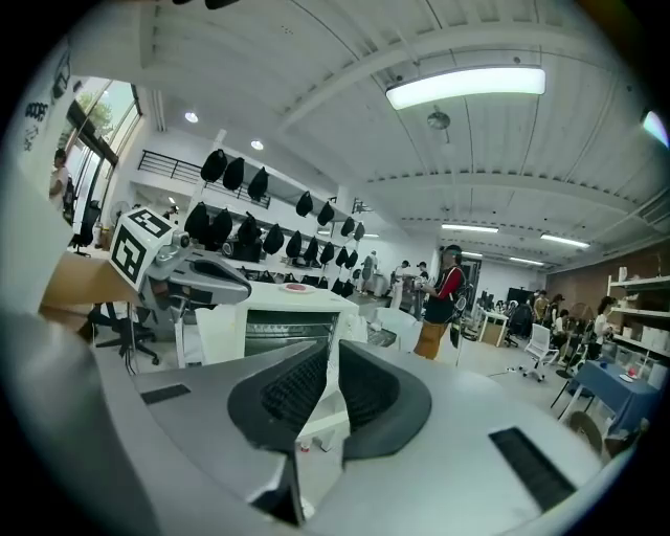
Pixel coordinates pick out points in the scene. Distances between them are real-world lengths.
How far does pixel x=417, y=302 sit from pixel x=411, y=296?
around 0.32 metres
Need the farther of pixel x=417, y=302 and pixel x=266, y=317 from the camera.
pixel x=417, y=302
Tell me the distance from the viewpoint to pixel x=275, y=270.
around 1.46 metres
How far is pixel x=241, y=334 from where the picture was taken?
around 0.40 metres
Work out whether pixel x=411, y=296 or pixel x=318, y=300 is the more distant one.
pixel x=411, y=296
